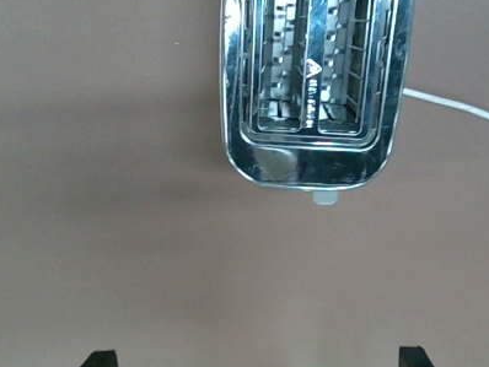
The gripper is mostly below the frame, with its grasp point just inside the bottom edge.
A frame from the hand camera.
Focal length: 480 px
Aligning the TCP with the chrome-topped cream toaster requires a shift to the right.
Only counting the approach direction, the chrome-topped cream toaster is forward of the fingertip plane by 23.4 cm.
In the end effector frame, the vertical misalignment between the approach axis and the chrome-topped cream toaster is 15.2 cm up.
